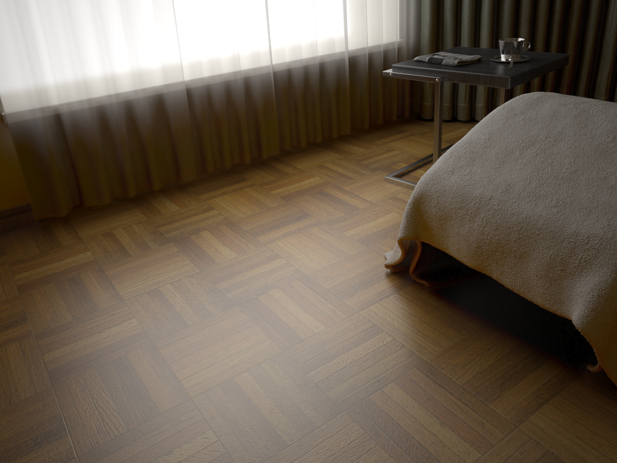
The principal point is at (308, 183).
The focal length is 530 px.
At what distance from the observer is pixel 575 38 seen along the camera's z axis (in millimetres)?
2912

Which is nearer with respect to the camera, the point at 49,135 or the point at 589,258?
the point at 589,258

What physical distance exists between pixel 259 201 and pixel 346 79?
926 mm

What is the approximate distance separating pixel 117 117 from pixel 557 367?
180 cm

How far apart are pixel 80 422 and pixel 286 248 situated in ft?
2.86

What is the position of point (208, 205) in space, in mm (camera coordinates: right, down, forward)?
(-428, 93, 2282)

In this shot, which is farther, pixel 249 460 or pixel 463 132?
pixel 463 132

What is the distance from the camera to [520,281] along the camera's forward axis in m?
1.24

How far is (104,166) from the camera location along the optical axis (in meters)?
2.22

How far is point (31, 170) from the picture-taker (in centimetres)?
209

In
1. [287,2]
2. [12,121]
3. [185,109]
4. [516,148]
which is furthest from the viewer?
[287,2]

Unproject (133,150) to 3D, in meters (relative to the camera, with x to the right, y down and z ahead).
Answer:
(-0.76, -0.14, 2.31)

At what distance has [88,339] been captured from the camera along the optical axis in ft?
4.89

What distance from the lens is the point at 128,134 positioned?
227 cm

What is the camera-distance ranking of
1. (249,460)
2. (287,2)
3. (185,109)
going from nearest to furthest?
(249,460), (185,109), (287,2)

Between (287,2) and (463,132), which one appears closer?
(287,2)

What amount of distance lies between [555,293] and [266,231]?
3.62ft

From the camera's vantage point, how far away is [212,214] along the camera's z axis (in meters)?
2.20

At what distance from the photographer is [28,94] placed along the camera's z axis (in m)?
1.98

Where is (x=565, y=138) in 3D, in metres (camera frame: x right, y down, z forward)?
(0.67, -0.12, 1.38)

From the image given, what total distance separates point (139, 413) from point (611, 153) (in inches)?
50.2

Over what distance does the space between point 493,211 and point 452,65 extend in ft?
3.05

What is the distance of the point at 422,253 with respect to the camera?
5.39 ft
